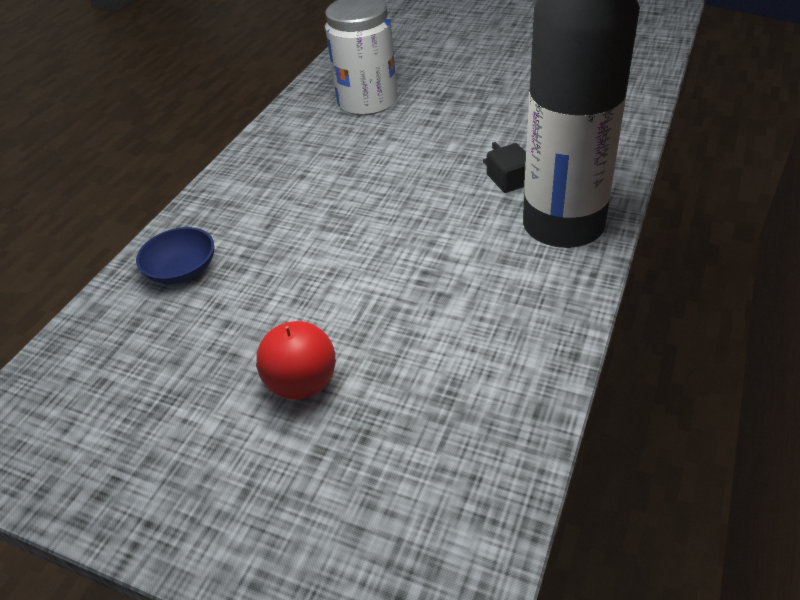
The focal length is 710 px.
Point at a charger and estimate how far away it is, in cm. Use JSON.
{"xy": [506, 166], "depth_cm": 79.1}
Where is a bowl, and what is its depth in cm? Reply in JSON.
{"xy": [176, 255], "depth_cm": 77.4}
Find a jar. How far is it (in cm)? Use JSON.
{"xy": [361, 55], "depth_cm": 89.4}
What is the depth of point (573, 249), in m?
0.736
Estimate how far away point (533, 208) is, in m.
0.729
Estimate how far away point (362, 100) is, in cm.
93.8
